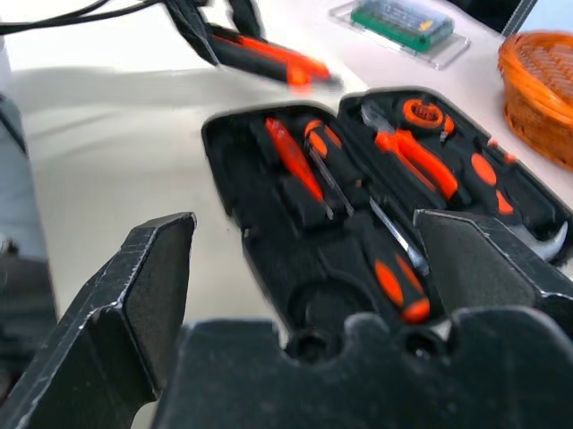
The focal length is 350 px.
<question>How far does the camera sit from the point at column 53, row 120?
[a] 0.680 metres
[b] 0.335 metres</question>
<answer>b</answer>
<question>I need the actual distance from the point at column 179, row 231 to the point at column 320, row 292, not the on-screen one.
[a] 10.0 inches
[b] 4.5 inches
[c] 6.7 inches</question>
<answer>c</answer>
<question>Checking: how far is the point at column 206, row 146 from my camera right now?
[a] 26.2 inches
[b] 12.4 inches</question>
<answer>b</answer>
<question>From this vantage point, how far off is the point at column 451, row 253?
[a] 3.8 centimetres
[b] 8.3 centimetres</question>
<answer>b</answer>
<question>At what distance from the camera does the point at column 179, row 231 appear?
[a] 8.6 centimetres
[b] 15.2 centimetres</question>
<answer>a</answer>
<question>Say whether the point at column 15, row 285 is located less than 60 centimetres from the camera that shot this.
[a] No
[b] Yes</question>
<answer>b</answer>
